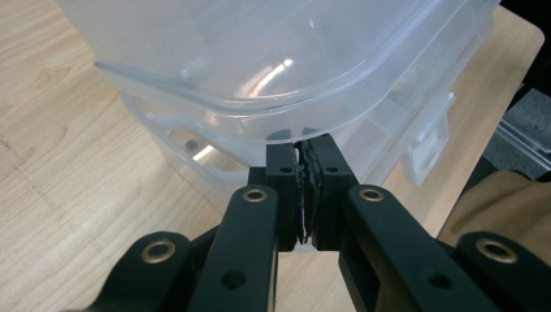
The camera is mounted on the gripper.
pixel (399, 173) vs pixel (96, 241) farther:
Pixel (399, 173)
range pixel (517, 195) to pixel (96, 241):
45.1 centimetres
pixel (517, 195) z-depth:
33.0 centimetres
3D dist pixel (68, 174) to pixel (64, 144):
3.3 centimetres
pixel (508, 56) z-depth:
41.2 centimetres
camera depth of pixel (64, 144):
27.6 centimetres
